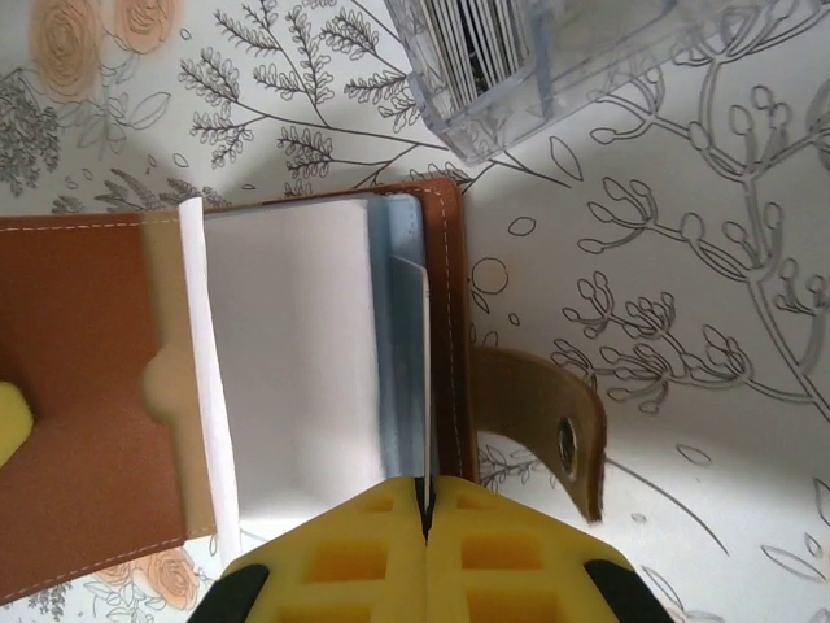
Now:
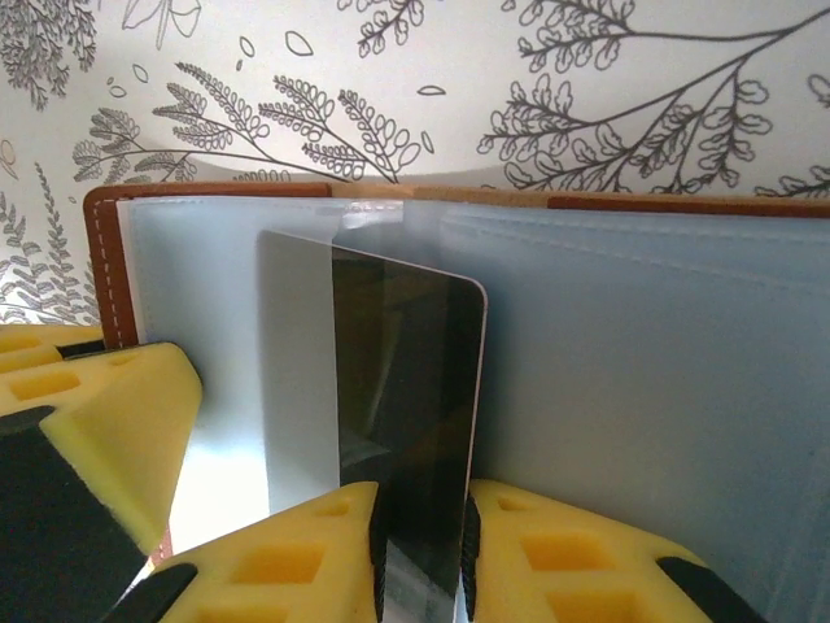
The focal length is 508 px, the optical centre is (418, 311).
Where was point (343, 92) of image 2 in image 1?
[204, 187]
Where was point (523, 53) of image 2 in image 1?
[288, 168]
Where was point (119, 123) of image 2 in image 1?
[72, 205]
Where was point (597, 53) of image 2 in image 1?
[319, 169]
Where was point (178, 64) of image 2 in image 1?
[111, 169]
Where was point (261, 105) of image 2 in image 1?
[160, 194]
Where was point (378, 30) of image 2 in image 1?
[221, 154]
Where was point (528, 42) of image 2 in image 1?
[290, 163]
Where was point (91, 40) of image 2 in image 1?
[56, 153]
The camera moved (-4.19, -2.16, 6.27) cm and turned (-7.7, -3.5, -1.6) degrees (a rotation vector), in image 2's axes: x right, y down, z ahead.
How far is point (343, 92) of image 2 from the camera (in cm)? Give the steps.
Match in image 1: (204, 187)
Lens distortion: small
Corrected for the turn = (204, 187) rotated by (7.7, 3.5, 1.6) degrees = (236, 110)
Parallax in x = 236 - 343 = -107 px
Pixels from centre = 236 - 418 = -182 px
Depth = (focal length * move right - pixels from centre * move ahead) / parallax = (508 * (-4.19) - (-182) * 6.27) / (-107) = (-2128.52 - (-1141.14)) / (-107) = -987.38 / (-107) = 9.2 cm
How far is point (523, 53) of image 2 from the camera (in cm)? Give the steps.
Match in image 1: (288, 168)
Lens distortion: small
Corrected for the turn = (288, 168) rotated by (7.7, 3.5, 1.6) degrees = (320, 90)
Parallax in x = 320 - 523 = -203 px
Pixels from centre = 320 - 418 = -98 px
Depth = (focal length * move right - pixels from centre * move ahead) / parallax = (508 * (-4.19) - (-98) * 6.27) / (-203) = (-2128.52 - (-614.46)) / (-203) = -1514.06 / (-203) = 7.5 cm
